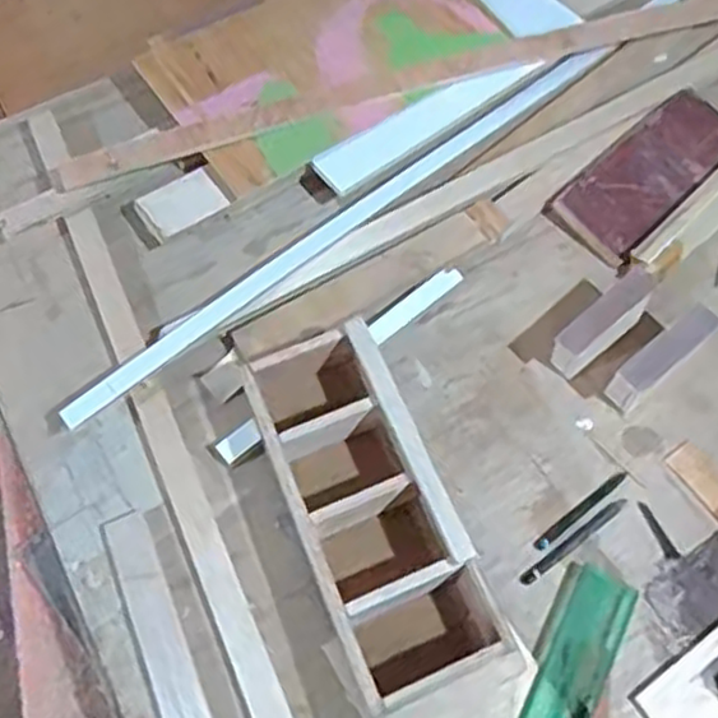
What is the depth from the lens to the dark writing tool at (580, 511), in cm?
68.3
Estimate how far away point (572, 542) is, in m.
0.672
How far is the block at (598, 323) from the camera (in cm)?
73.9
